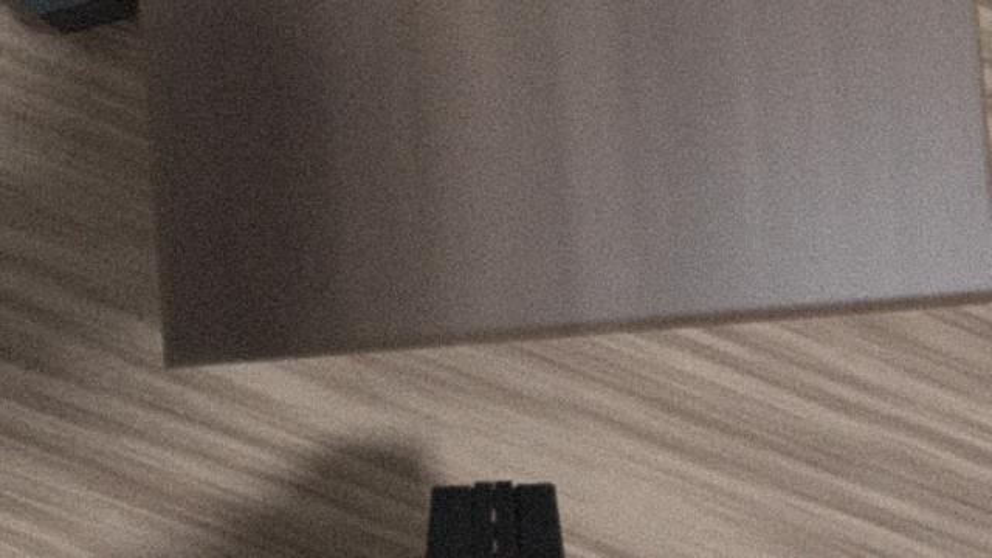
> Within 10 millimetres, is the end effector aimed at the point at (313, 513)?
No.
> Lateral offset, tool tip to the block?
Right by 3 millimetres.
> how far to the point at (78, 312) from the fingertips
About 62 millimetres.
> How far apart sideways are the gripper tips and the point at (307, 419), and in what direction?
Left by 24 millimetres.
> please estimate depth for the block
About 56 millimetres.
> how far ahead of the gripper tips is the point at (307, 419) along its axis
About 24 millimetres.
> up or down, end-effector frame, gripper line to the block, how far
Up by 48 millimetres.
